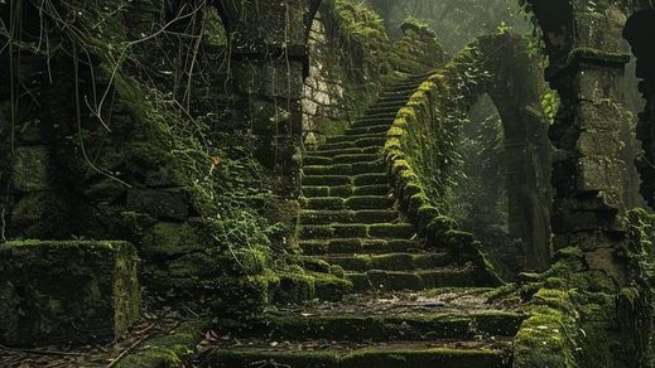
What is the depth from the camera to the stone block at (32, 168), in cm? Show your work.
Edge pixels: (29, 146), (29, 192)
Actual size across the line of sight ≈ 29.7 cm
Apparent size = 192 - 146 = 46 px
Focal length ≈ 600 px
Depth = focal length * actual size / apparent size = 600 * 29.7 / 46 = 387.4 cm
